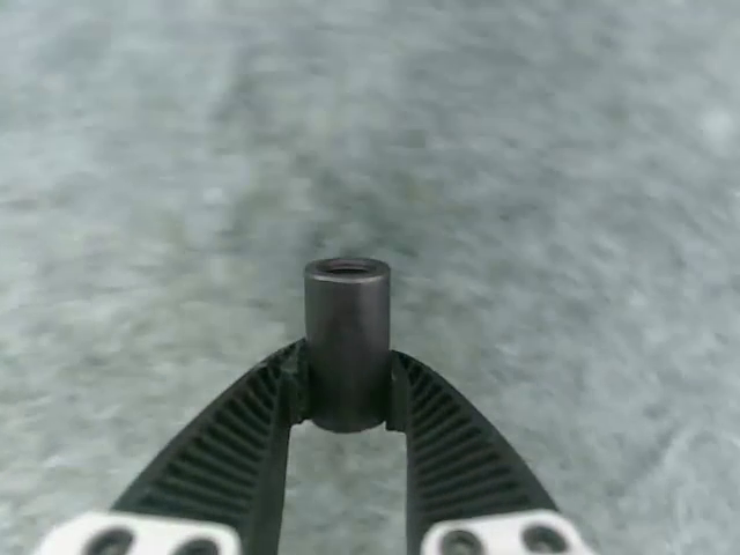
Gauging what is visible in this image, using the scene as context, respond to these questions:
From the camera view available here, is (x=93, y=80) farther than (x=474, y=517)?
Yes

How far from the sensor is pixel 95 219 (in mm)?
133

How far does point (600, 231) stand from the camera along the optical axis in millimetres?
131

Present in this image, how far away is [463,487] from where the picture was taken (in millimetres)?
85

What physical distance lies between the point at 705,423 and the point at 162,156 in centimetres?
15.5

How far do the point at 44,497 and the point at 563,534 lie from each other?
5.45 inches

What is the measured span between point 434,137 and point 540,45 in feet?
0.107

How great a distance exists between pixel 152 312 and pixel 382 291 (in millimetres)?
64

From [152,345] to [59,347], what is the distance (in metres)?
0.025

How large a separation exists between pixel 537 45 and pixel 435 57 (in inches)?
0.96

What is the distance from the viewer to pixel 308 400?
0.385ft

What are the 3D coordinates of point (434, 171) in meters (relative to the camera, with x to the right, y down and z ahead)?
(0.017, -0.025, 0.130)

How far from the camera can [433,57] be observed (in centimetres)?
12.6

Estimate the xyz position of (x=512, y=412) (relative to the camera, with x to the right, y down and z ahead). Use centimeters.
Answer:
(3.9, 3.6, 13.8)

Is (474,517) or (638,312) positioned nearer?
(474,517)

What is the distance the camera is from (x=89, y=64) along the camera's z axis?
0.128 meters

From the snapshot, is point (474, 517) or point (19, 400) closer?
point (474, 517)

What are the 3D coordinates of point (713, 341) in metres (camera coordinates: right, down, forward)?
(0.089, 0.018, 0.134)

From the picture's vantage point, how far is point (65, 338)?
0.138 m

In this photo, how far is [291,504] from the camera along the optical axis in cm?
14.1

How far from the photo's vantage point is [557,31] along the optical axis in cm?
12.5
